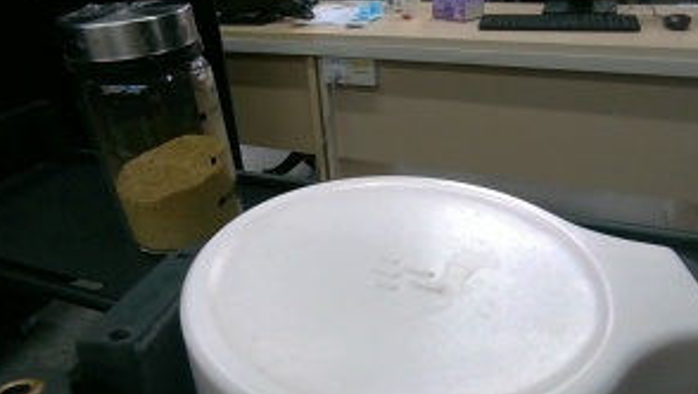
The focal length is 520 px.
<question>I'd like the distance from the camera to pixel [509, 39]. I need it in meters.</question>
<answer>1.423 m</answer>
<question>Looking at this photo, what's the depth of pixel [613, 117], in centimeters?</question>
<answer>135.3 cm</answer>
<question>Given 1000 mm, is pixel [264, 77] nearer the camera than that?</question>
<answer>no</answer>
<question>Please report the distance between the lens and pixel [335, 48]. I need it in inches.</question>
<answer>63.4 in</answer>
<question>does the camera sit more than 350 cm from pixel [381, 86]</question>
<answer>no</answer>
